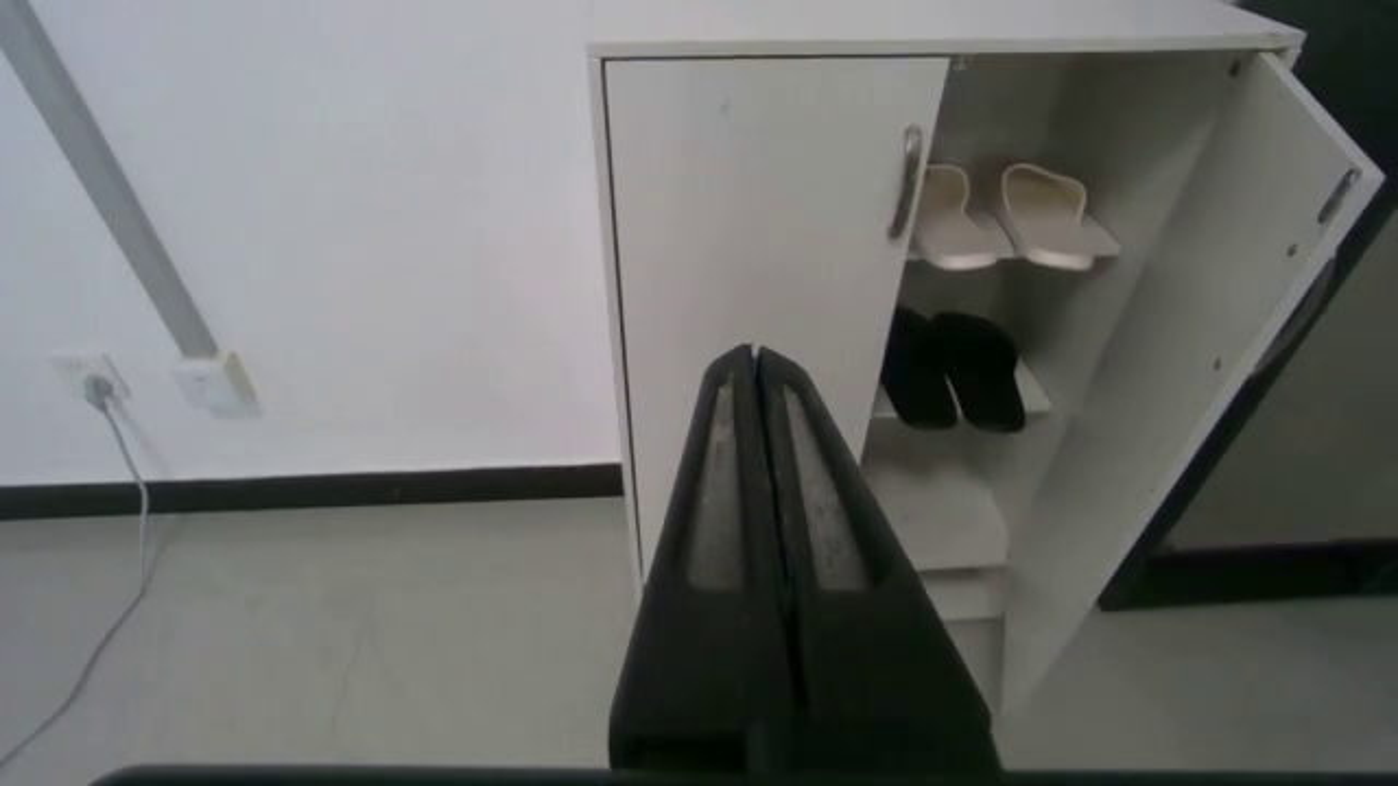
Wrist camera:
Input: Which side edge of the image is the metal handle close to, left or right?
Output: right
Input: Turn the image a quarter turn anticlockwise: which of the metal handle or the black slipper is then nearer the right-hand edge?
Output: the black slipper
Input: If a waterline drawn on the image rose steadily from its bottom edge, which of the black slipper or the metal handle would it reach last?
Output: the metal handle
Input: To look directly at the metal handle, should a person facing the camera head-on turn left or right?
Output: left
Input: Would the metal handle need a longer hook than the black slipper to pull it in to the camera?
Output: no
